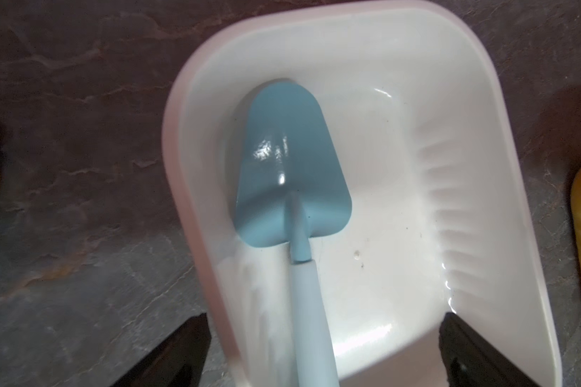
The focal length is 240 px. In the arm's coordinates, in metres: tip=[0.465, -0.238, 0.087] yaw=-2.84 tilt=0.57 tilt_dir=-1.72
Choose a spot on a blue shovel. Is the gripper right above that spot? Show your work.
Blue shovel: at (293, 205)
Spot straight below the gripper: (299, 283)
Offset right in the picture ≈ -0.005 m
Offset up in the picture ≈ 0.044 m
Picture right, in the arm's axes = (cos(yaw), sin(yaw)) = (cos(-2.84), sin(-2.84)) = (-0.955, -0.297)
Picture up, in the arm's axes = (-sin(yaw), cos(yaw)) = (0.297, -0.955)
Move = offset right × picture right + offset up × picture up = -0.005 × (-0.955, -0.297) + 0.044 × (0.297, -0.955) = (0.018, -0.041) m
Target = tip + move = (0.465, -0.238) + (0.018, -0.041) = (0.483, -0.279) m
Distance to move = √(0.018² + (-0.041)²) = 0.045 m
Lined up (within 0.02 m)? 0.045 ≥ 0.02, so no
